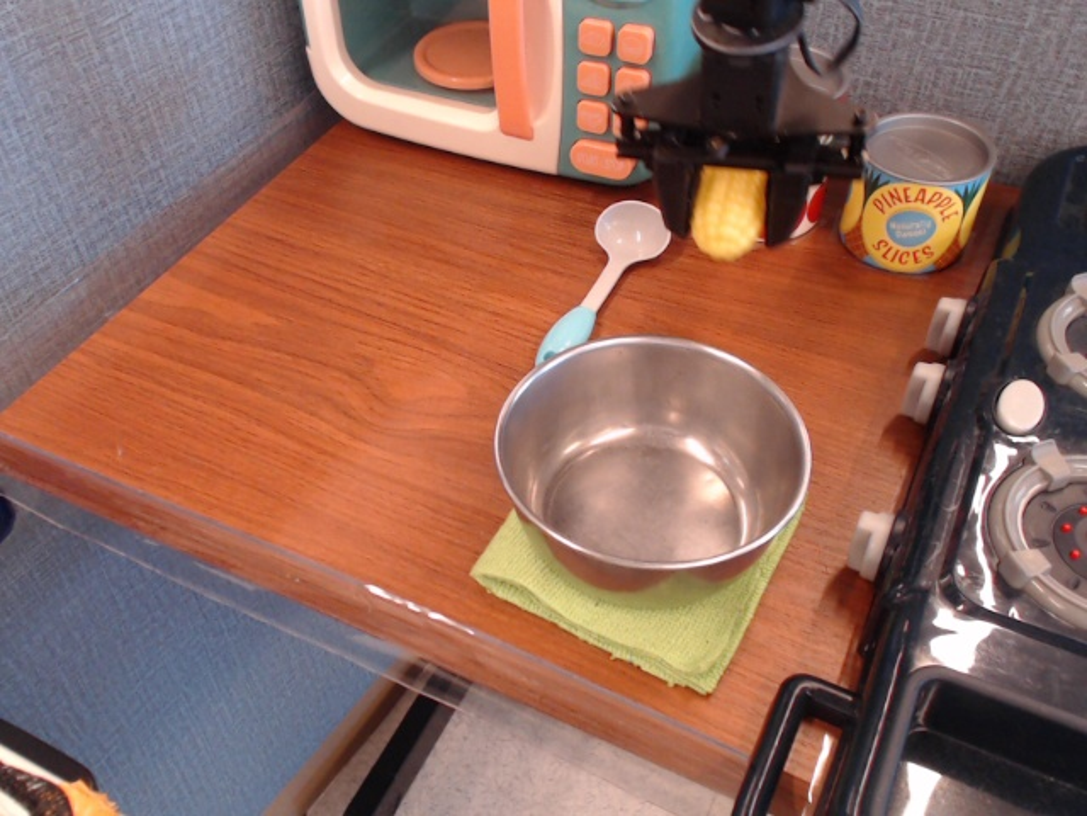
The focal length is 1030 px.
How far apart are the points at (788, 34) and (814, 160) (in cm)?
6.1
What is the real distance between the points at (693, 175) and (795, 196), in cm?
5.4
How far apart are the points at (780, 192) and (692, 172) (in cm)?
4.5
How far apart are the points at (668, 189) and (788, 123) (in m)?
0.057
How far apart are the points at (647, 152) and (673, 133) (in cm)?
1.6
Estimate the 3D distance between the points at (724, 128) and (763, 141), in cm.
2.8
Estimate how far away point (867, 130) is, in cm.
39.5
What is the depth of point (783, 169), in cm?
41.4
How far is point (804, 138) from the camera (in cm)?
40.0
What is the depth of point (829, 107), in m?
0.404
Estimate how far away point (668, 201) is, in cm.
44.2
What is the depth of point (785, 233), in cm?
44.1
